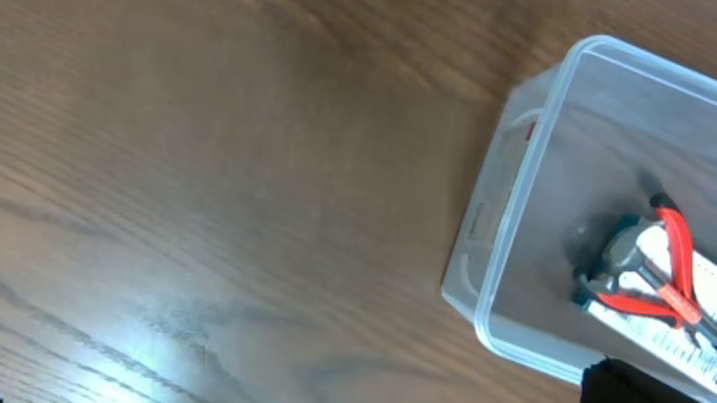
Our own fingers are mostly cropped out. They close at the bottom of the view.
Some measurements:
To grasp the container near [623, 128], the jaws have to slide right.
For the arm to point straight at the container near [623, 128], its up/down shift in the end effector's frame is 7.0cm down.
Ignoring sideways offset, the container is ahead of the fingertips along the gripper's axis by 32.1cm.
